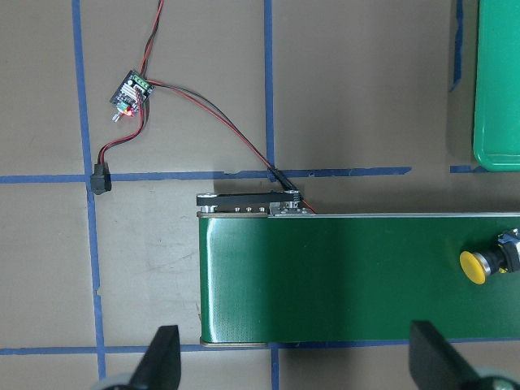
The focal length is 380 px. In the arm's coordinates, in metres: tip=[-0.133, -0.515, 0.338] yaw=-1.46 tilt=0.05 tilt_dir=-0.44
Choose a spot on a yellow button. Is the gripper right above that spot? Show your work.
Yellow button: at (474, 270)
Where the gripper would land: (269, 229)
Gap right in the picture ≈ 0.231 m
Gap up in the picture ≈ -0.050 m
Picture right, in the arm's axes = (cos(yaw), sin(yaw)) = (cos(-1.46), sin(-1.46)) = (0.111, -0.994)
Picture up, in the arm's axes = (-sin(yaw), cos(yaw)) = (0.994, 0.111)
Move = gap right × picture right + gap up × picture up = 0.231 × (0.111, -0.994) + (-0.050) × (0.994, 0.111) = (-0.024, -0.235) m
Target = tip + move = (-0.133, -0.515) + (-0.024, -0.235) = (-0.157, -0.750) m
Distance to move = √((-0.024)² + (-0.235)²) = 0.236 m
Lined up (within 0.02 m)? 0.236 ≥ 0.02, so no
